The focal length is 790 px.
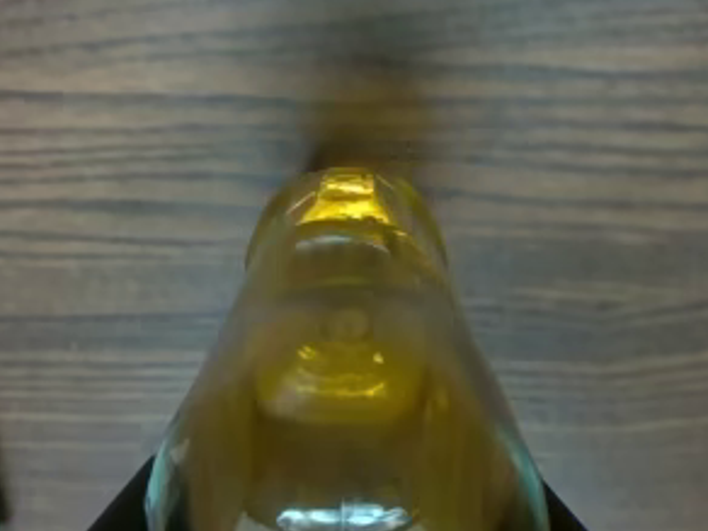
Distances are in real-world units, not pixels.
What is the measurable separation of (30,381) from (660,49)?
0.206 meters

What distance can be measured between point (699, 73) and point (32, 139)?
0.605 feet

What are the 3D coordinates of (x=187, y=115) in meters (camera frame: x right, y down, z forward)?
(-0.046, -0.042, 0.216)

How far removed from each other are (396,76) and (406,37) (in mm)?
11

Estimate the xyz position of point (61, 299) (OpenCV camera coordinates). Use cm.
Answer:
(-8.6, 1.0, 23.4)

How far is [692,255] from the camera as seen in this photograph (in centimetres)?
22.1

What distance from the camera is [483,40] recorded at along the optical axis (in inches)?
8.12

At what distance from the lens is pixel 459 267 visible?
225mm

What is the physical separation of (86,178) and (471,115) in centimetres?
11.0

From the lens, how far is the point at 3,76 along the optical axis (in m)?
0.215

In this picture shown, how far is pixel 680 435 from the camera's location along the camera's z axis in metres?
0.238

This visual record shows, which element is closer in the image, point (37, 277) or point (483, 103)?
point (483, 103)

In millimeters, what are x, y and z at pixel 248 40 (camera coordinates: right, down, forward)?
(-28, -61, 209)

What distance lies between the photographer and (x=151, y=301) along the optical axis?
0.233 metres

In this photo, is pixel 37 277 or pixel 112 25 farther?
pixel 37 277

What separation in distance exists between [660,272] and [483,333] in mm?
53

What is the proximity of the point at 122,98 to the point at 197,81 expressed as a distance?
22 millimetres

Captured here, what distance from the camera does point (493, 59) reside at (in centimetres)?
20.8

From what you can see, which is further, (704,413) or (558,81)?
(704,413)

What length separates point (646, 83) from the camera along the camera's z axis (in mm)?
208

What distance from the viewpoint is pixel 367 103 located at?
0.213m
